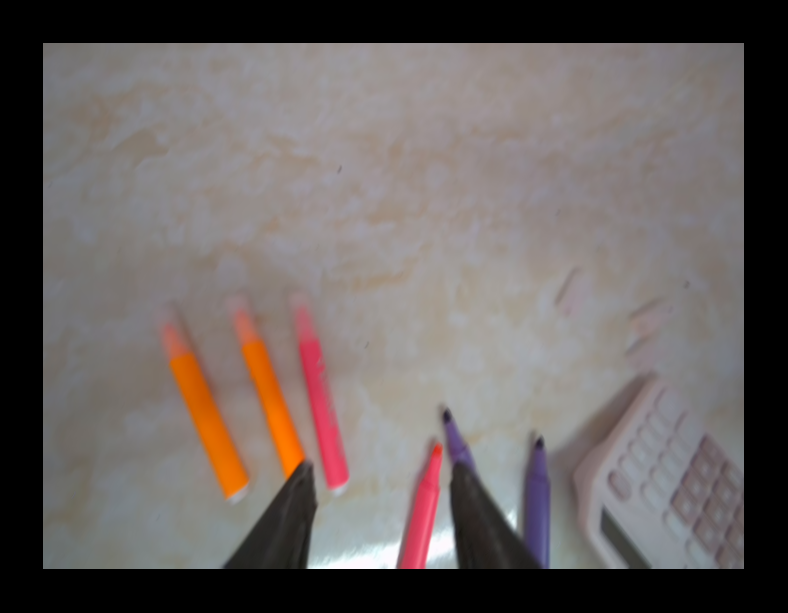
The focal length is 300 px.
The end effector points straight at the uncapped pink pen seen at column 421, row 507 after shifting 3.0cm to the right and 11.7cm down.
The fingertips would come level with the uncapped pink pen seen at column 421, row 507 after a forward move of 6.3cm.
